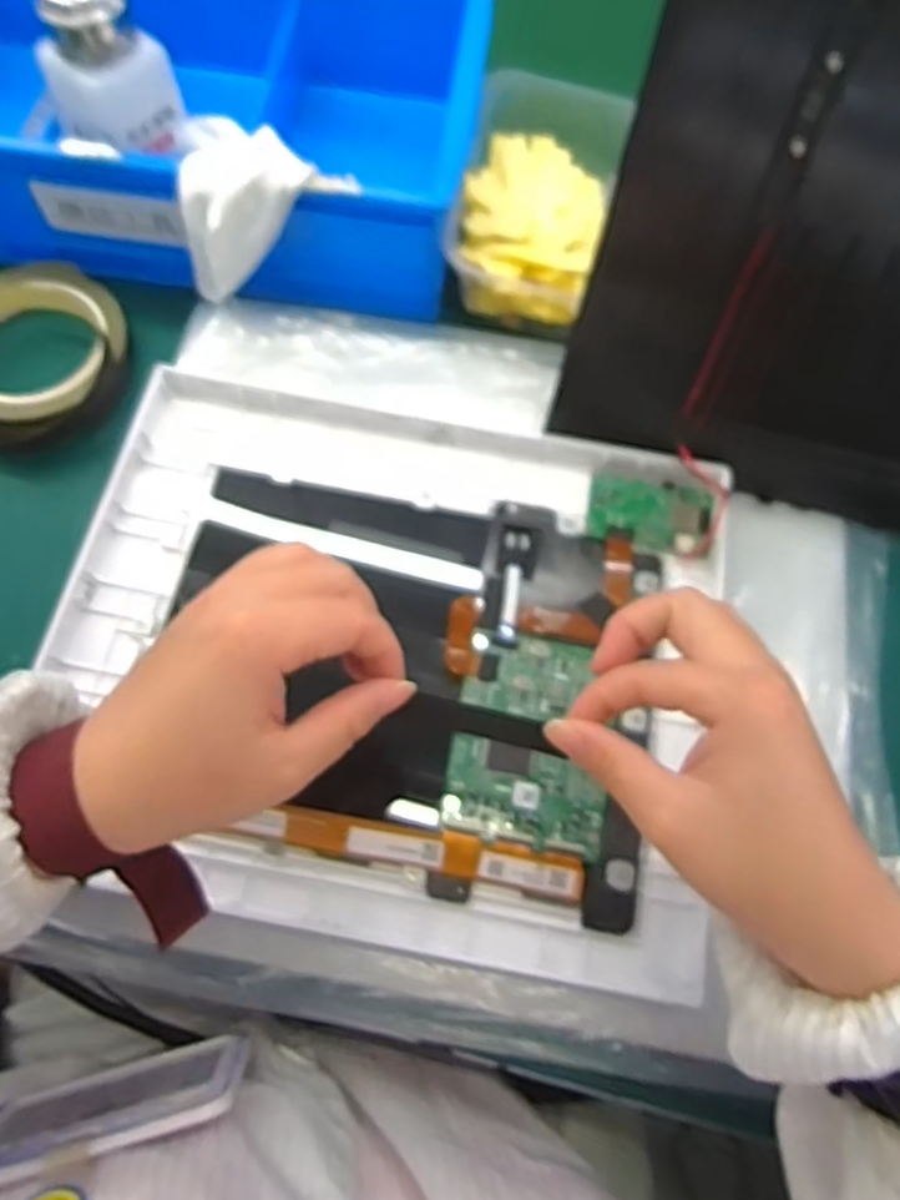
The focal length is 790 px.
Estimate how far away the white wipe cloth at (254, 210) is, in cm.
42.2
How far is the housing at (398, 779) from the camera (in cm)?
36.8
